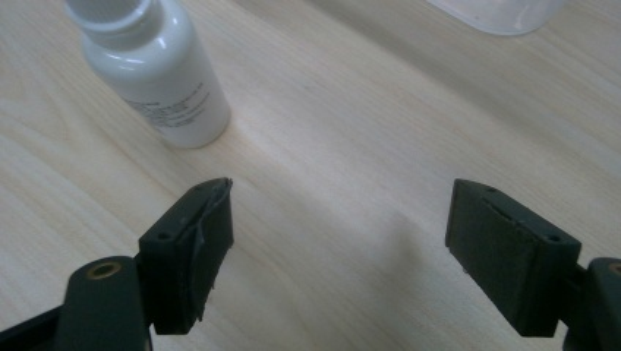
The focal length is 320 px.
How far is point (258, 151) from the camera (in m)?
0.130
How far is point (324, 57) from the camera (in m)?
0.142
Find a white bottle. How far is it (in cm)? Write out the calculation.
Pixel: (142, 50)
Edge pixels: (109, 85), (199, 43)
Span in the image = √((199 − 109)² + (85 − 43)²) = 99 px
Physical span ≈ 2.7 cm
Distance from the camera = focal length × physical span / span in the image = 320 × 2.7 / 99 = 8.7 cm
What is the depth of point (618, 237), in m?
0.118
